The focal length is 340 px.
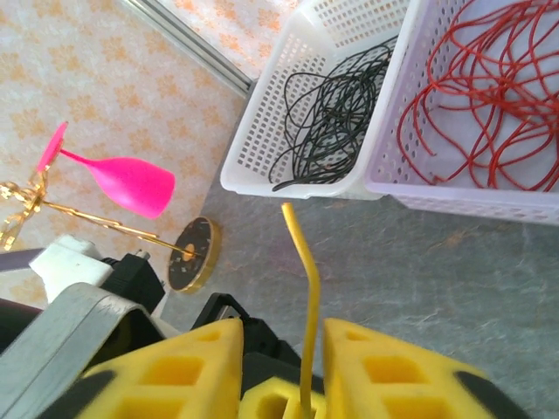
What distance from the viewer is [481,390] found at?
5.8 cm

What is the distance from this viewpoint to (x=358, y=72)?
53.1 cm

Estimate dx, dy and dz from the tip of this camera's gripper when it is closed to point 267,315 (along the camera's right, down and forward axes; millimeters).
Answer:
(-22, 119, 390)

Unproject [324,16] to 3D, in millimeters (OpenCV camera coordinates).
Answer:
(68, -314, 559)

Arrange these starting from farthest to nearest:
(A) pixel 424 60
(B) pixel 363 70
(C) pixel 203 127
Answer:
(C) pixel 203 127, (B) pixel 363 70, (A) pixel 424 60

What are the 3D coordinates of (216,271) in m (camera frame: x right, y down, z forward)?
(-0.120, 0.117, 0.614)

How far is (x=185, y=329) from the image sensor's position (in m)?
0.608

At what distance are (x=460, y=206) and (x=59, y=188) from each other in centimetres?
67.9

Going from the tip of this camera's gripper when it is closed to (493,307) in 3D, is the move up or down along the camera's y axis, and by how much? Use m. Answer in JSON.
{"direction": "down", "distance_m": 0.053}

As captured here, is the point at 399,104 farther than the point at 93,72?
No

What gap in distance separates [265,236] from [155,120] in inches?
16.03

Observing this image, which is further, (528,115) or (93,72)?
(93,72)

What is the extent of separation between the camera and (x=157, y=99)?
0.759 meters

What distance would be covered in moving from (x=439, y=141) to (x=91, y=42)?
67.1cm

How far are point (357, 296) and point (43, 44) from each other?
0.696 metres

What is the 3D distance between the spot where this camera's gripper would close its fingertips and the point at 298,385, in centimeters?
4.4

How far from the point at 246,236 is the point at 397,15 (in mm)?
416

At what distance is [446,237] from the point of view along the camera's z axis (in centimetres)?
34.8

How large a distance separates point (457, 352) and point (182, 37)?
0.788m

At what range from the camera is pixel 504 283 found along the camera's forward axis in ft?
0.974

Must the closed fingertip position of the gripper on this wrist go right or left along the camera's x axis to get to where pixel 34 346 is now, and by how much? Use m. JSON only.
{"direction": "left", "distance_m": 0.066}

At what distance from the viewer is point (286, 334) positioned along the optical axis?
0.445 meters

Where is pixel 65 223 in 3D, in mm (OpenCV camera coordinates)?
(-421, 33, 656)

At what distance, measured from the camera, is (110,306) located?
9.6 centimetres

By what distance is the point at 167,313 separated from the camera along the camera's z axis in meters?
0.677

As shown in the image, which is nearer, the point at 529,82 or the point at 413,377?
the point at 413,377

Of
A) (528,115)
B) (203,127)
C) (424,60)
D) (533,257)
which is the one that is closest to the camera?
(533,257)
